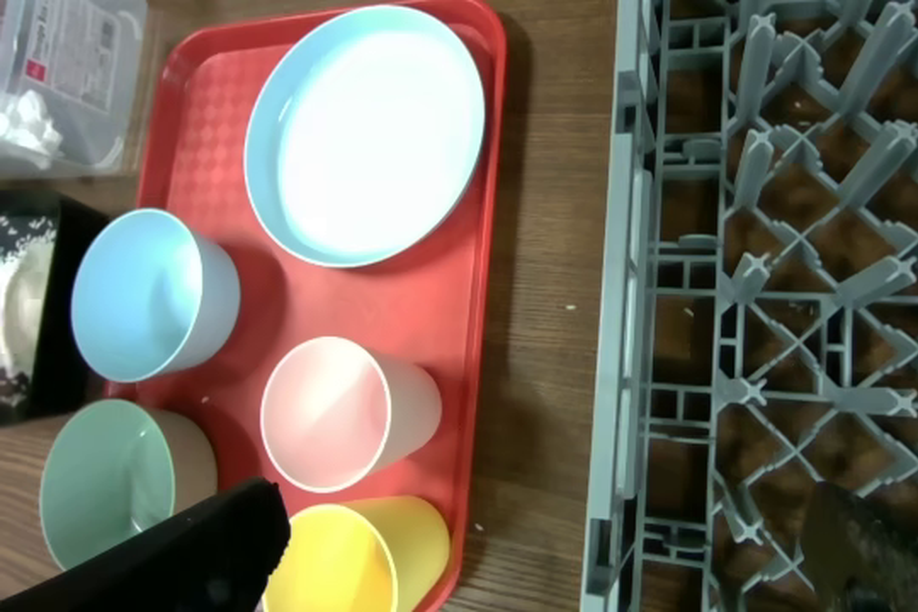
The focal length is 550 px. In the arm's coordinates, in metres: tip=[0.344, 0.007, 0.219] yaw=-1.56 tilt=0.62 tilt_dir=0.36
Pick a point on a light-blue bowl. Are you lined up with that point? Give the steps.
Light-blue bowl: at (157, 279)
Where the gripper would land if lowered straight down: (617, 441)
Error right in the picture ≈ -0.361 m
Error up in the picture ≈ 0.100 m
Picture right, in the arm's axes = (cos(yaw), sin(yaw)) = (cos(-1.56), sin(-1.56)) = (0.011, -1.000)
Picture up, in the arm's axes = (-sin(yaw), cos(yaw)) = (1.000, 0.011)
Move = error right * picture right + error up * picture up = -0.361 * (0.011, -1.000) + 0.100 * (1.000, 0.011) = (0.096, 0.362) m
Goal = tip + move = (0.344, 0.007) + (0.096, 0.362) = (0.440, 0.369) m
Distance to move = sqrt(0.096^2 + 0.362^2) = 0.375 m
Lined up (within 0.02 m)? 0.375 >= 0.02, so no
